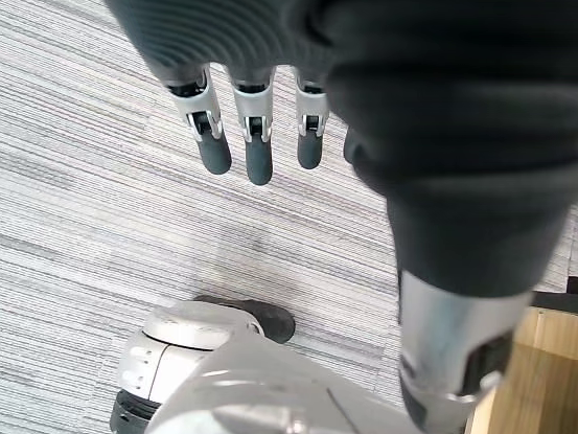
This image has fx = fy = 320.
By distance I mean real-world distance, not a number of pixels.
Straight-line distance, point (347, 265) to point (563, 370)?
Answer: Around 38.5 centimeters, point to point.
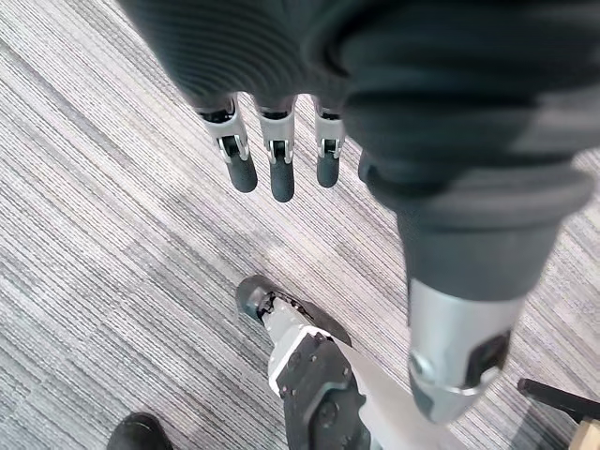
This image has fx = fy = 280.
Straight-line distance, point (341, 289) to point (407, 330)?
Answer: Around 12.7 centimeters, point to point.
